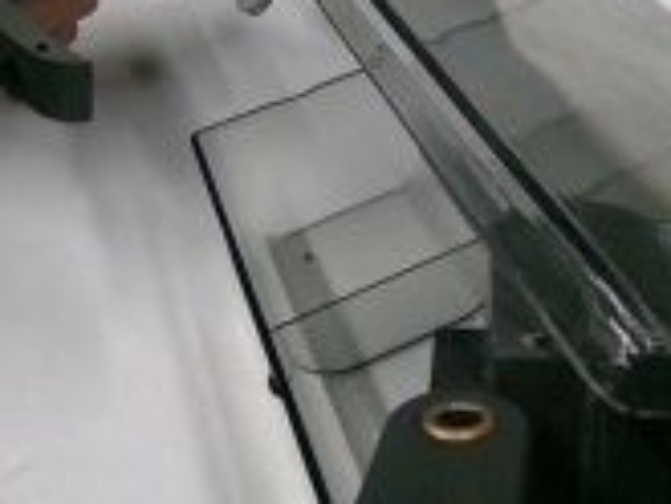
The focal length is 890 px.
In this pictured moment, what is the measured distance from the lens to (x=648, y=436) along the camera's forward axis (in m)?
0.073

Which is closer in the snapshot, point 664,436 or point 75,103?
point 664,436

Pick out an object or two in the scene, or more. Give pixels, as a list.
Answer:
- lid (668, 180)

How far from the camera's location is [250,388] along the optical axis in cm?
23.6

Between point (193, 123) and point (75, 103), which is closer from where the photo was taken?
point (75, 103)

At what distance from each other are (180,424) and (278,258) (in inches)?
2.24

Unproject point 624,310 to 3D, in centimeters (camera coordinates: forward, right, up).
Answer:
(7.5, 2.5, -0.5)

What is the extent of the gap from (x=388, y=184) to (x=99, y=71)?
0.165 meters

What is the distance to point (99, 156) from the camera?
33.3 cm

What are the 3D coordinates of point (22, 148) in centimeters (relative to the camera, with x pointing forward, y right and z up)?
(35.1, -11.5, 3.9)

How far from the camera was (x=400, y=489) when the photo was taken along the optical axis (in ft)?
0.208

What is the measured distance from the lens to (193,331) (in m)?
0.257

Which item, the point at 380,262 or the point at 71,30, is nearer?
the point at 380,262

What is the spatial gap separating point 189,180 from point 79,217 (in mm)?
38

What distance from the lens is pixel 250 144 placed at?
9.67 inches

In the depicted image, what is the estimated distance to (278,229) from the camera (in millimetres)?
271

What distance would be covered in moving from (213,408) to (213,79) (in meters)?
0.159

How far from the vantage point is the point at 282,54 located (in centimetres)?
35.2
